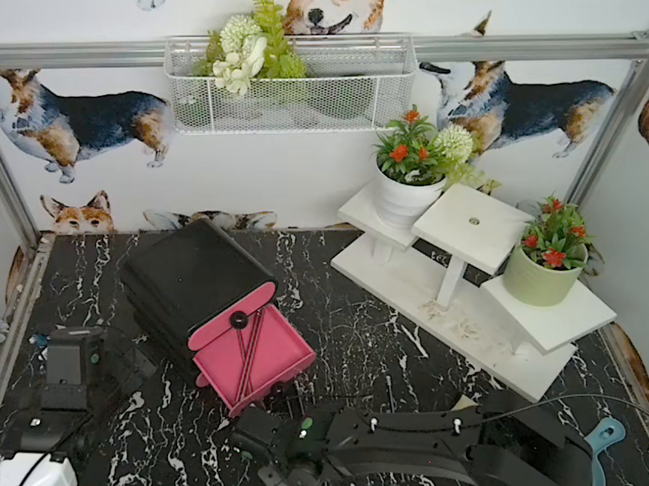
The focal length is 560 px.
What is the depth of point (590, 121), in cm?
108.4
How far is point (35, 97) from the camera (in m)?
1.019
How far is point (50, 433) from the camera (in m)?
0.551
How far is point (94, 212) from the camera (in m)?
1.231
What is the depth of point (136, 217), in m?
1.254
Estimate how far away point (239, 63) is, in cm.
81.5
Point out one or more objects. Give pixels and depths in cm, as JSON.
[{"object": "green fern white flowers", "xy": [241, 50], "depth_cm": 81.0}, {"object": "green pot red flowers", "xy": [545, 266], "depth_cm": 83.4}, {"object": "white pot red flowers", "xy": [414, 161], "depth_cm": 92.1}]
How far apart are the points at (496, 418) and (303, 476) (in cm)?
23.2
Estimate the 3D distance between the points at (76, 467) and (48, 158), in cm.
75.3
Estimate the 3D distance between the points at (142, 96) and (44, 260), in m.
0.437
